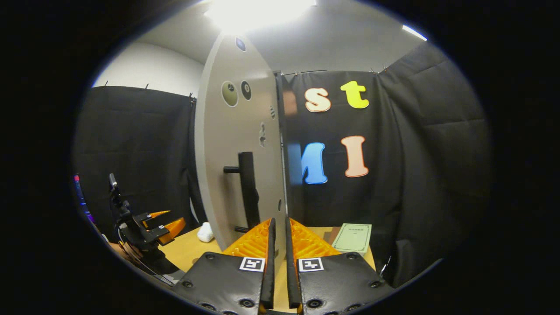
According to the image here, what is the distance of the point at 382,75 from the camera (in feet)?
1.67

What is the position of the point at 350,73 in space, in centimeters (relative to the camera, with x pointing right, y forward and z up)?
(40.1, 58.3, 56.7)

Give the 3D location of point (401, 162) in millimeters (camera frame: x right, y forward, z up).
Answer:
(611, 514, -8)

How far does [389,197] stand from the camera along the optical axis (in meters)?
0.55

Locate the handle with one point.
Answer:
[247,190]

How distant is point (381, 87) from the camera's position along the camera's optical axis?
1.719 feet

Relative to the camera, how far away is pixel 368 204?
1.893ft

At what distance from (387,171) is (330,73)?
0.68 metres

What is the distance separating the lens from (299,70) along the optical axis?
38.54 inches

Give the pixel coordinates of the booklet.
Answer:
(354, 239)

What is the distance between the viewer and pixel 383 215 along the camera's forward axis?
0.55 meters

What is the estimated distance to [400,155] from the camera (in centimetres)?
51.4

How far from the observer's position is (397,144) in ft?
1.70

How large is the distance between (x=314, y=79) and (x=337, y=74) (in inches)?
5.90
